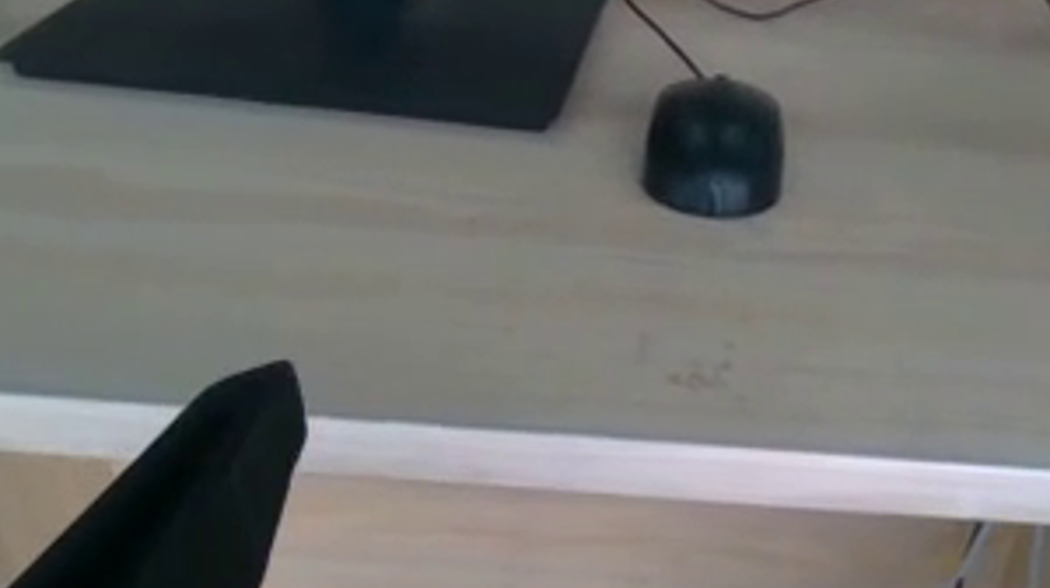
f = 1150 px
### To put the mouse at the image centre by sliding the object itself, should it move right or left?
left

### If you stood opposite the camera facing the lens, which side is the mouse on, right or left?
left

